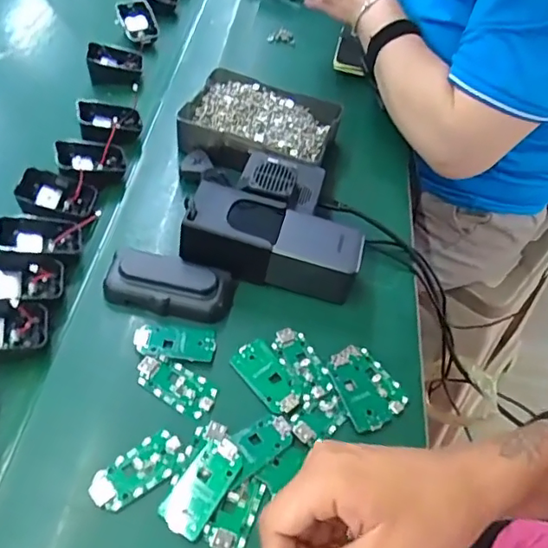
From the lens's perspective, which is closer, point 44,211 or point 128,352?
point 128,352

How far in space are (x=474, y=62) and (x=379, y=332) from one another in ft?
0.92

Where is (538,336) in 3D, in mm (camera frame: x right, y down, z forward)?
(638, 149, 1334)

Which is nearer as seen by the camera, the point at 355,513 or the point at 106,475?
the point at 355,513

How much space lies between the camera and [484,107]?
0.53 metres

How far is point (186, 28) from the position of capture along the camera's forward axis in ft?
2.71

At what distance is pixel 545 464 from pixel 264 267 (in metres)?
0.27

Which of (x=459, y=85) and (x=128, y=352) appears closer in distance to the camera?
(x=128, y=352)

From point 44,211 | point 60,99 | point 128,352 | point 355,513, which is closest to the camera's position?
point 355,513

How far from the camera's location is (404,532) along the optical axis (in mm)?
267

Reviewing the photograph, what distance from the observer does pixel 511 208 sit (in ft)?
2.36

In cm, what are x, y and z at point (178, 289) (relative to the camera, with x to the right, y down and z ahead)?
(-8.0, 1.3, 45.9)

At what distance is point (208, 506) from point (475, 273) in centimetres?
56.5

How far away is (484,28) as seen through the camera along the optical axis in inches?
20.52

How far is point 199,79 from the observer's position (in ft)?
2.17

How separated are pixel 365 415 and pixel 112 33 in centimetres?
58.6

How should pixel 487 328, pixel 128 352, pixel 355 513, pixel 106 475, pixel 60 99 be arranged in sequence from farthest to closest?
pixel 487 328 → pixel 60 99 → pixel 128 352 → pixel 106 475 → pixel 355 513

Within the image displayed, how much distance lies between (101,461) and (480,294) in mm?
634

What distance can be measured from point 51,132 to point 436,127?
493 mm

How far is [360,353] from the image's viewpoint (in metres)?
0.46

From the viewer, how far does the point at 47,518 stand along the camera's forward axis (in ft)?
1.20

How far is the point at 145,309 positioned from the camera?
46.6 centimetres

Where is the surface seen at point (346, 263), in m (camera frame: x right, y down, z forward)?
(0.062, -0.009, 0.464)
